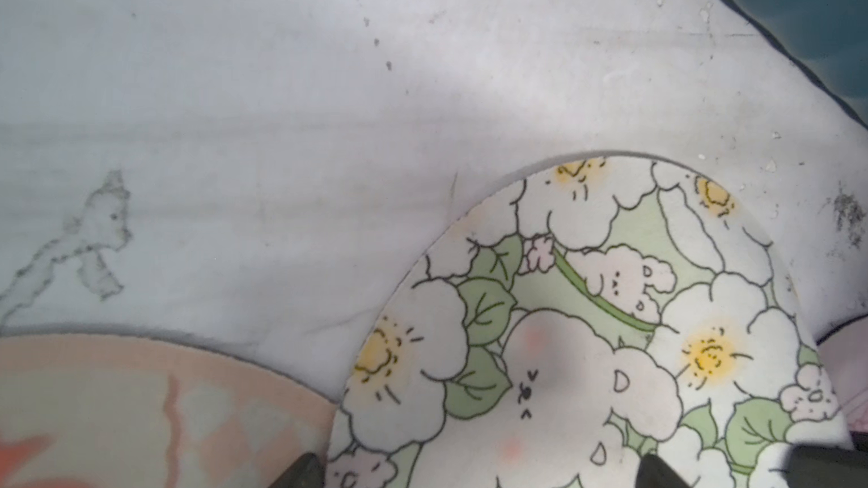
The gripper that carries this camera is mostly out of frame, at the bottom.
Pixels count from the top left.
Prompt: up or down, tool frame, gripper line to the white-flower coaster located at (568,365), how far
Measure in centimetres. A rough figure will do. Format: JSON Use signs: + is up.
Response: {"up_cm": 1}

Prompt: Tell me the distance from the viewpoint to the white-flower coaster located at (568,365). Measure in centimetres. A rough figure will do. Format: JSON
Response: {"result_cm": 11}

